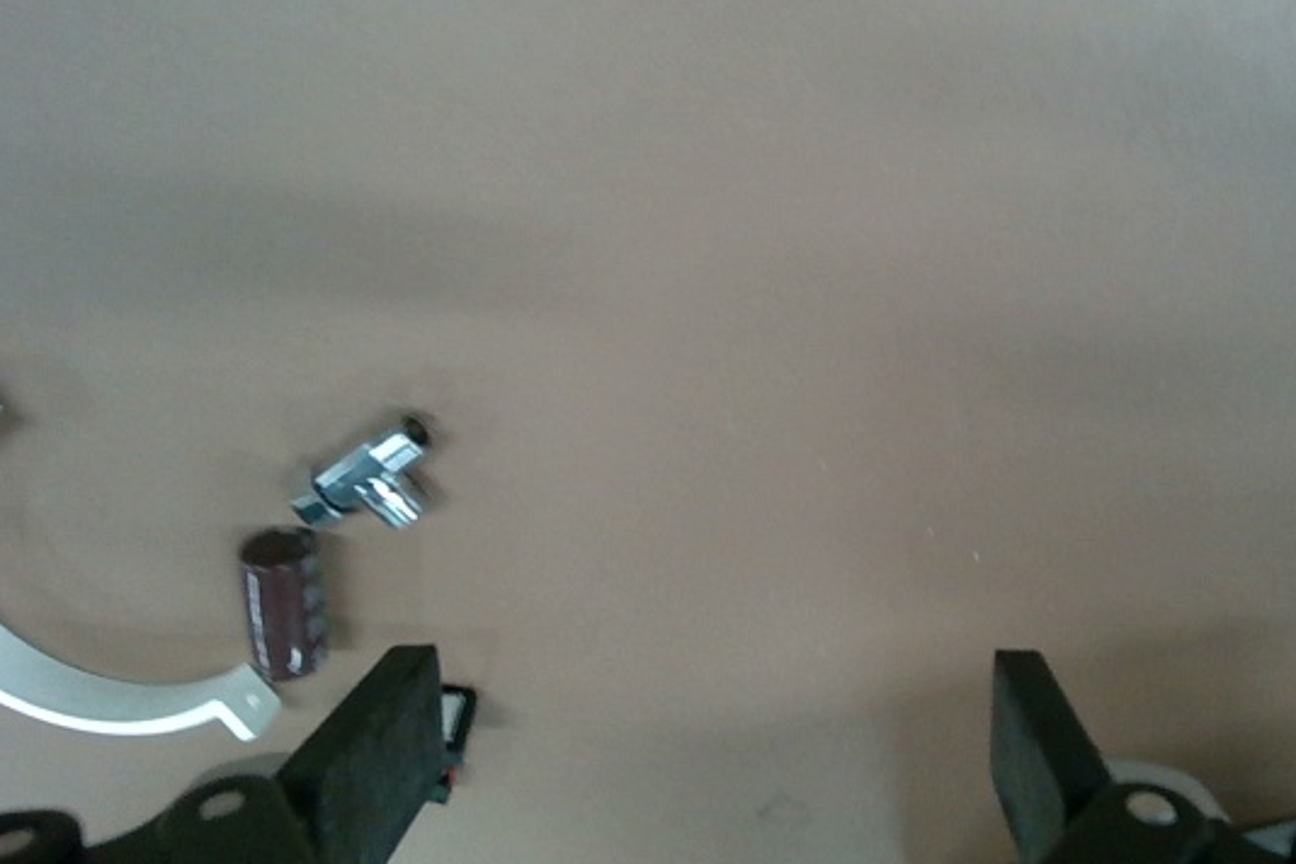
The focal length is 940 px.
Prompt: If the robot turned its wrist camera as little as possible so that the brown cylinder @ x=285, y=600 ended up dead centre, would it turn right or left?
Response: left

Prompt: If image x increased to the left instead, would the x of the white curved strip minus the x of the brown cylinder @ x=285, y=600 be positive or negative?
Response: positive

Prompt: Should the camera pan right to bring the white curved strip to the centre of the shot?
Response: no

